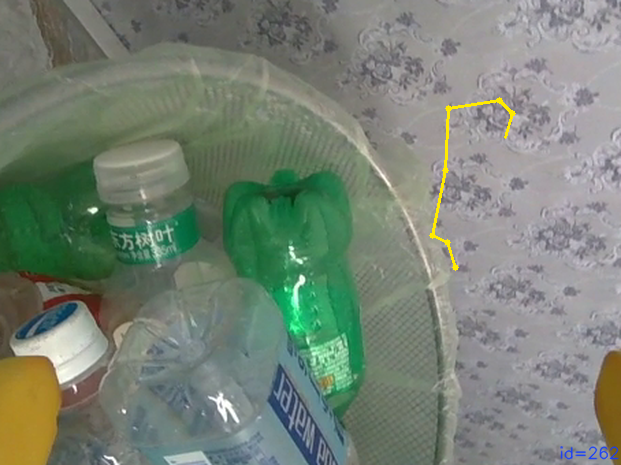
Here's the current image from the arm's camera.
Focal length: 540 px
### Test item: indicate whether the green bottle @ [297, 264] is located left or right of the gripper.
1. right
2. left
2. left

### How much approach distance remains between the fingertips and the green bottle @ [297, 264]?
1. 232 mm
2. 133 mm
2. 133 mm

